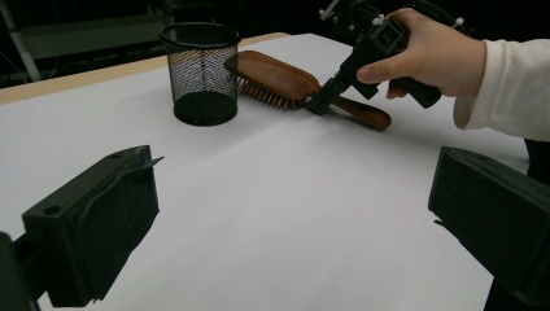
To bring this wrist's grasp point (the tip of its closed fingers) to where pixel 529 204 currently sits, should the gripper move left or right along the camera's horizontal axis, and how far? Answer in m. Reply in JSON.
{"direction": "right", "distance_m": 0.046}

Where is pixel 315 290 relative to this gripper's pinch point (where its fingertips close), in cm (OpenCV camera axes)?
(1.9, 8.9, 8.3)

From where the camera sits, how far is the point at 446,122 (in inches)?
16.13

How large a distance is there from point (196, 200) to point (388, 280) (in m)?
0.17

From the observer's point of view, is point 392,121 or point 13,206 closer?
point 13,206

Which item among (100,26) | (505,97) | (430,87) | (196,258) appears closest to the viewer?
(196,258)

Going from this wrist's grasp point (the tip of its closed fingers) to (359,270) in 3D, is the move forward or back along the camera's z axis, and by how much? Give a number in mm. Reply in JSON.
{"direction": "forward", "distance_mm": 99}

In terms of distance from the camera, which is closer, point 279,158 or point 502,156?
point 279,158

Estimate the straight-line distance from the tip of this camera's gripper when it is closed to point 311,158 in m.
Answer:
0.20

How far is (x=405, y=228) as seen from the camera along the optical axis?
9.73 inches

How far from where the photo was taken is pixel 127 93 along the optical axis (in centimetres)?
38.9

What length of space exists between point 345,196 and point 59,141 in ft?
0.99

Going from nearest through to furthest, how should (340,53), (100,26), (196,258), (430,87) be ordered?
(196,258)
(430,87)
(340,53)
(100,26)

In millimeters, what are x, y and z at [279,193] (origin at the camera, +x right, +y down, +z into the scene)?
(6, 37, 266)

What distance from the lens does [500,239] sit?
6.9cm

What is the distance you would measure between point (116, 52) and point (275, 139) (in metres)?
2.12

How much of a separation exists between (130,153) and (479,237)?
0.10m

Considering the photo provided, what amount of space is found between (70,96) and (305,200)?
339 millimetres

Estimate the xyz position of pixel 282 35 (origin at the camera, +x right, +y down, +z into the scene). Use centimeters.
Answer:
(2.2, -30.7, 72.0)

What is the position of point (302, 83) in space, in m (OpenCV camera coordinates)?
(0.039, -0.096, 0.379)

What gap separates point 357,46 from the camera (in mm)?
310

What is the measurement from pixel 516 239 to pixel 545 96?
0.28 meters

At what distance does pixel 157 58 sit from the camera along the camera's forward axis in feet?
1.80

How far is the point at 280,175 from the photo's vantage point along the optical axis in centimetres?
28.8

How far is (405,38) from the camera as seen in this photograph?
0.30m

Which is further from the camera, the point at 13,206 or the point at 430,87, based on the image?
the point at 430,87

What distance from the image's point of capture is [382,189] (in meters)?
0.28
